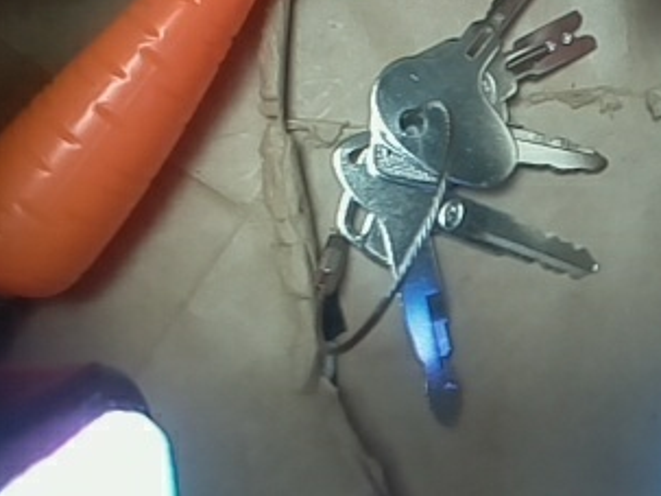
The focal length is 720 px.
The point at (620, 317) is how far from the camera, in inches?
5.9 inches
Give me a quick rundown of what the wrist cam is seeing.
A bunch of silver keys on a wire loop is lying on a creased, brownish surface. An orange ribbed finger comes in from the upper left, and something dark with a very bright glowing face is at the lower left. A patch of blue light falls on one of the keys.
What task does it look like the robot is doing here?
It looks like it's approaching a bunch of keys, possibly to pick them up.
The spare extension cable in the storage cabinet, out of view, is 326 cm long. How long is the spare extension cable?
326 cm
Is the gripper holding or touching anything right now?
No, the orange finger in view isn't holding or touching any object.
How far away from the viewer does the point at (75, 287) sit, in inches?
6.4 inches
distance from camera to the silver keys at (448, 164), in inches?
5.9 inches
